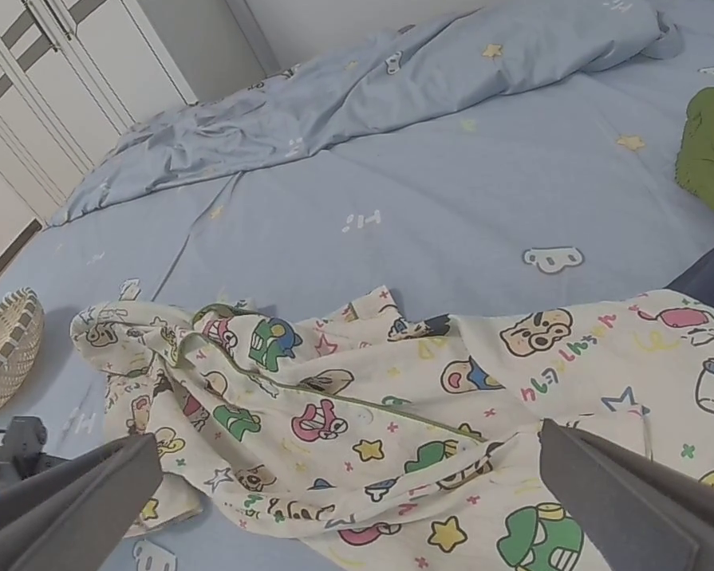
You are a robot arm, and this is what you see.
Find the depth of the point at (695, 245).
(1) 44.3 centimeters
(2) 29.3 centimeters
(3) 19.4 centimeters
(2)
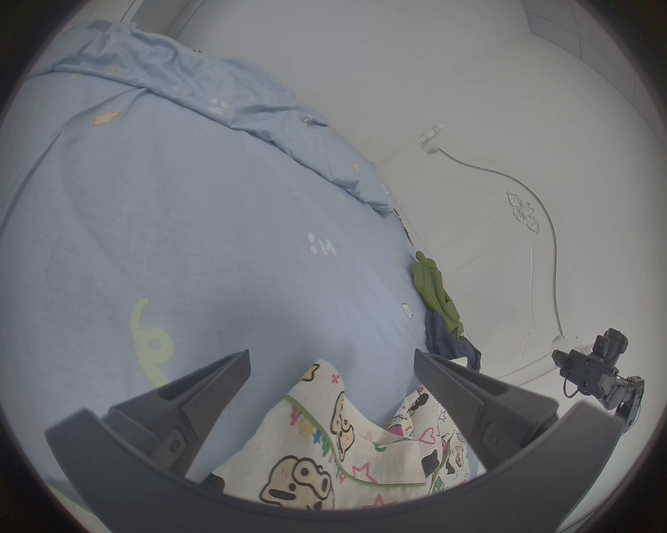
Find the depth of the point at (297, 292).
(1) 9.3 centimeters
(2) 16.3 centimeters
(2)
